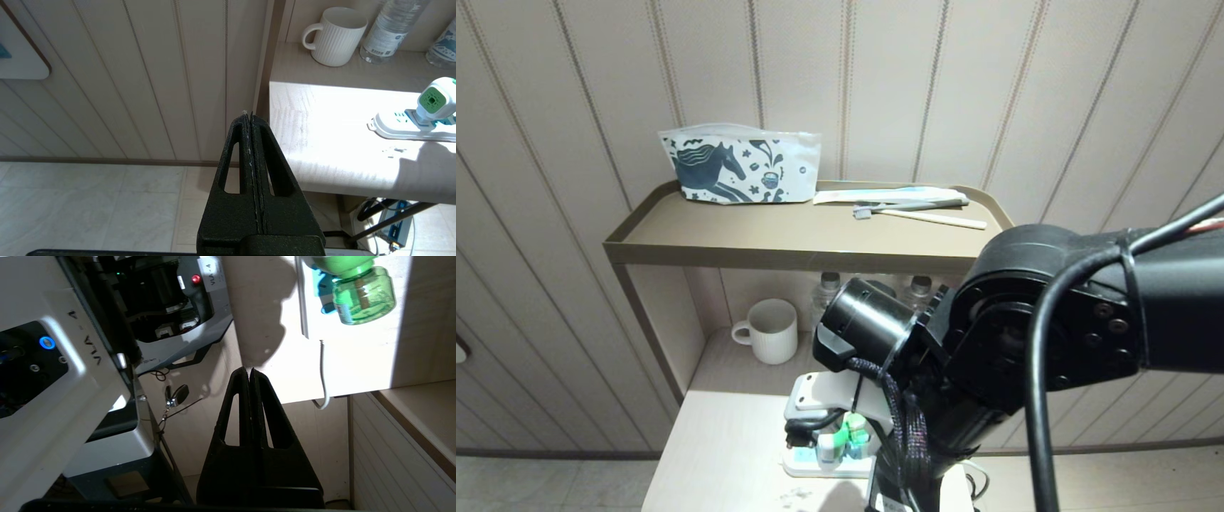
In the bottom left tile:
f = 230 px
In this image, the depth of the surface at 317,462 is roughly 157.5cm.
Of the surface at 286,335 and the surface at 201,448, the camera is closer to the surface at 286,335.
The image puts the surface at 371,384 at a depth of 34.5cm.
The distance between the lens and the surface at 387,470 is 91.8cm.
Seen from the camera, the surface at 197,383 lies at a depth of 133.0cm.
